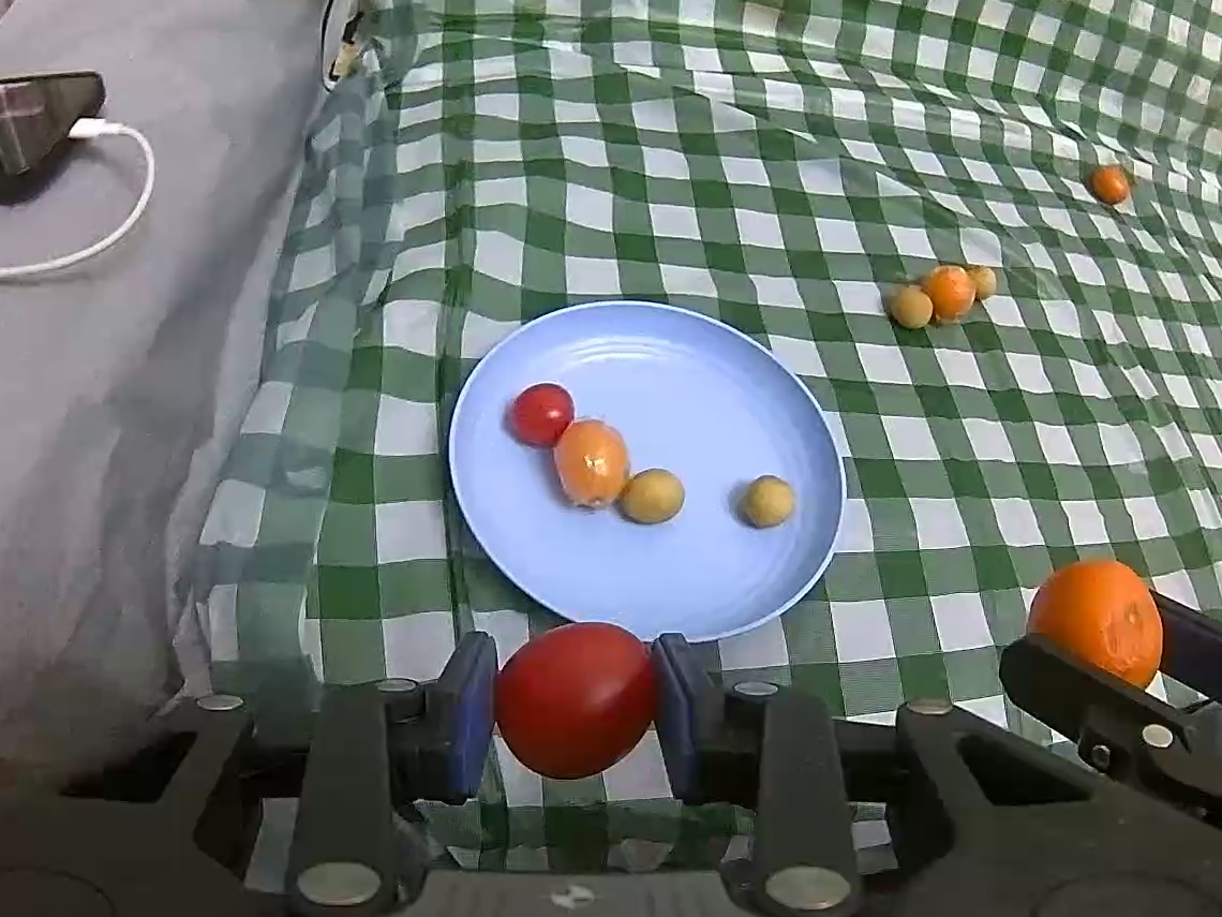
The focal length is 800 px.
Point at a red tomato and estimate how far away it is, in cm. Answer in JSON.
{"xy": [574, 698], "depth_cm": 12.8}
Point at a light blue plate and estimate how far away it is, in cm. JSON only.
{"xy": [698, 403], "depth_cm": 42.5}
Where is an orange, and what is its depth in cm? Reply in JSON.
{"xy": [1097, 611], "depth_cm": 15.2}
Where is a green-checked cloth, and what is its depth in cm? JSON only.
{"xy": [746, 35], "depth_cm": 64.2}
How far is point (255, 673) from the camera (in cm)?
27.9
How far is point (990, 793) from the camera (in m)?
0.08
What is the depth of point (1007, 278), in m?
0.53
